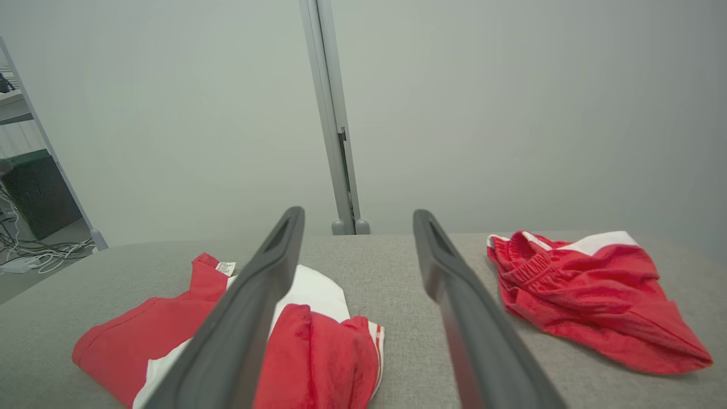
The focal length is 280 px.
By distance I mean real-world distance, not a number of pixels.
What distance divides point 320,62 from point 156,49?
43.8 centimetres

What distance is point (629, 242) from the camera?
0.284 metres

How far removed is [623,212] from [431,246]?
797mm

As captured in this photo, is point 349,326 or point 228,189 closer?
point 349,326

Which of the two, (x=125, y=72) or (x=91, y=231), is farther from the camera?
(x=91, y=231)

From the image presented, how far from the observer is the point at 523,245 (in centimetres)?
30.9

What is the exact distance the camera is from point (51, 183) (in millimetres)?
1702

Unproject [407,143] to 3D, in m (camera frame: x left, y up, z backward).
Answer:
(-0.110, 0.142, -0.667)

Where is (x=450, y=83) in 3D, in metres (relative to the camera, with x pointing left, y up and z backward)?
(-0.191, 0.255, -0.594)

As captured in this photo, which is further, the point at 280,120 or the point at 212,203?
the point at 212,203

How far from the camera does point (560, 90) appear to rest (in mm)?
556

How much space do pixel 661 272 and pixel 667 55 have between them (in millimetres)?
474

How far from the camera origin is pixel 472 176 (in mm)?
666

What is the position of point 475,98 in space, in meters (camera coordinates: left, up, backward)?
(-0.246, 0.225, -0.596)

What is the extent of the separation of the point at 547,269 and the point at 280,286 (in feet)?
0.815

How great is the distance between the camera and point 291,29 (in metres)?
0.613

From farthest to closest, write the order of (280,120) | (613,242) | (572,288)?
(280,120), (613,242), (572,288)

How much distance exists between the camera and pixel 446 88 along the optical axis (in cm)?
60.0

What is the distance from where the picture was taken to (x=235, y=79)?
684 millimetres

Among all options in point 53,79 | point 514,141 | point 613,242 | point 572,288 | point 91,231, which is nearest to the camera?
point 572,288

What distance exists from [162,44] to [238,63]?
0.213 metres

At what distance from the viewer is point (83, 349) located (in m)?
0.263

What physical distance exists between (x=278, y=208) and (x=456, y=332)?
2.609 feet
